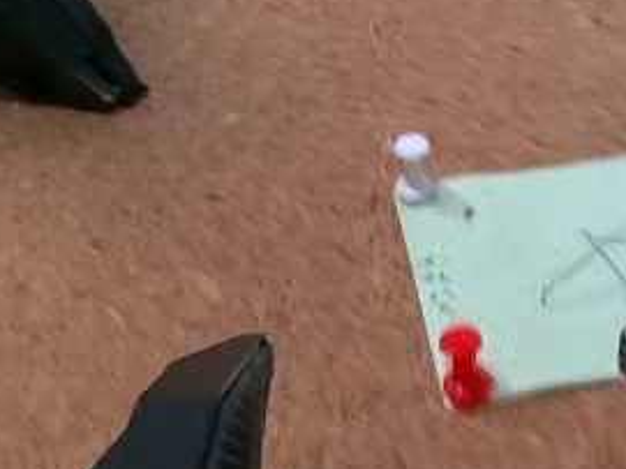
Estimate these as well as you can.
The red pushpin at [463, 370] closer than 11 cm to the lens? no
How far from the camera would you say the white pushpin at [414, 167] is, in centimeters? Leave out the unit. 17.1
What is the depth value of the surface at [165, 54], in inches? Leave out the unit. 8.6
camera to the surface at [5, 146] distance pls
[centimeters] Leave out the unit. 20.1
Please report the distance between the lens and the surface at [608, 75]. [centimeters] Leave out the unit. 20.1
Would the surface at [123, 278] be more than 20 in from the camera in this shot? no
